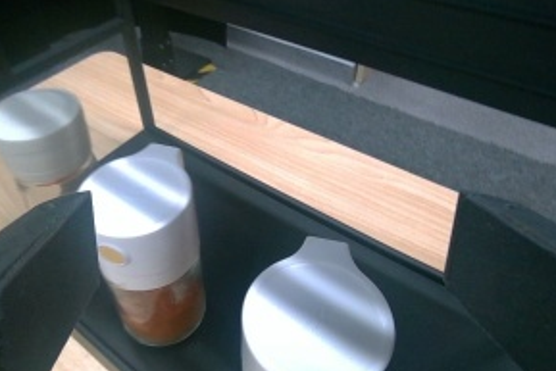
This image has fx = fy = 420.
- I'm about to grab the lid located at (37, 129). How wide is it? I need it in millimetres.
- The real width of the lid located at (37, 129) is roughly 55 millimetres.
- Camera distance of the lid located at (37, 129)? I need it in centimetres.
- The distance from the camera to the lid located at (37, 129) is 24.6 centimetres.
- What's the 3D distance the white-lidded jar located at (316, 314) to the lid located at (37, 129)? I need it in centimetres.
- The Euclidean distance from the white-lidded jar located at (316, 314) to the lid located at (37, 129) measures 18.8 centimetres.
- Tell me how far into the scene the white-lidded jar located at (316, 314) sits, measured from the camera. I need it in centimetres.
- The white-lidded jar located at (316, 314) has a depth from the camera of 17.3 centimetres.
